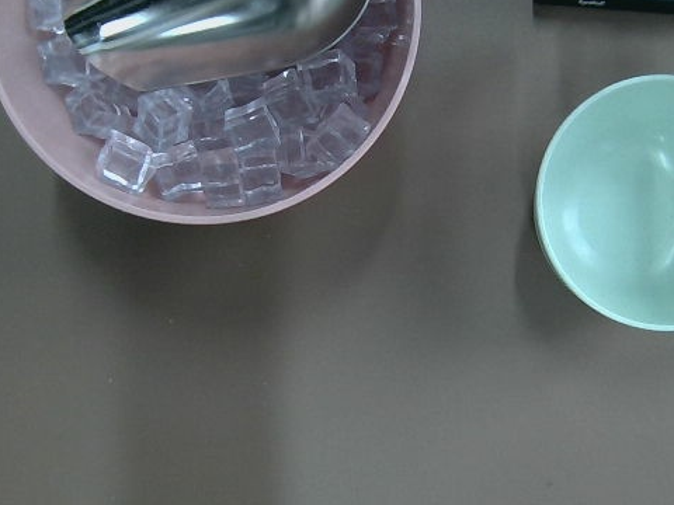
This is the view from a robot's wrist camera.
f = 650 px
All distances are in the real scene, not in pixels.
Operator: what is distance between the point at x=351, y=476 and the point at x=625, y=215
Robot: around 22.4 cm
Operator: So is the point at x=351, y=476 further from the camera than 80 cm, would you say? Write 1 for yes and 0 for no.
Robot: 0
Operator: Give me the depth of the point at x=164, y=427.
Robot: around 38.1 cm
Operator: please estimate depth for the point at x=455, y=25
Robot: around 39.7 cm
